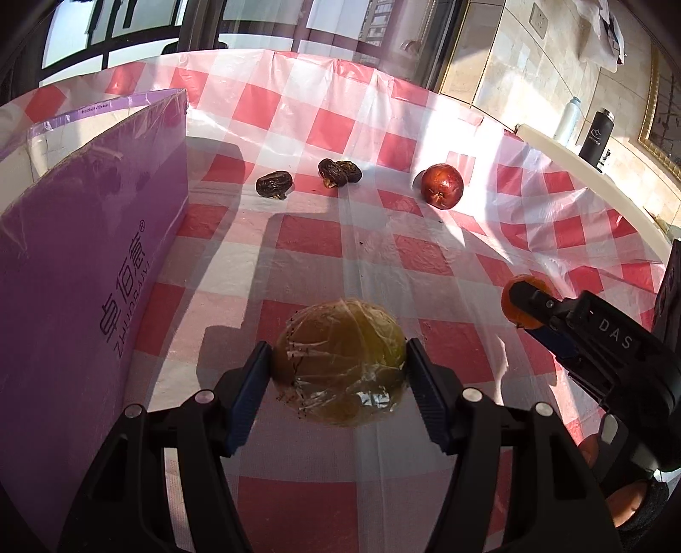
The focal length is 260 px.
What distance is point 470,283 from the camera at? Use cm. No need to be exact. About 24 cm.
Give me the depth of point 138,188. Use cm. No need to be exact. About 10 cm.
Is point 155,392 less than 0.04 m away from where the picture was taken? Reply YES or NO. NO.
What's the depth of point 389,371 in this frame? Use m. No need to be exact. About 0.09 m.
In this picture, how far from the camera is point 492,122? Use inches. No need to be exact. About 13 in.
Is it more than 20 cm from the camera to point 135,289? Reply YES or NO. NO.
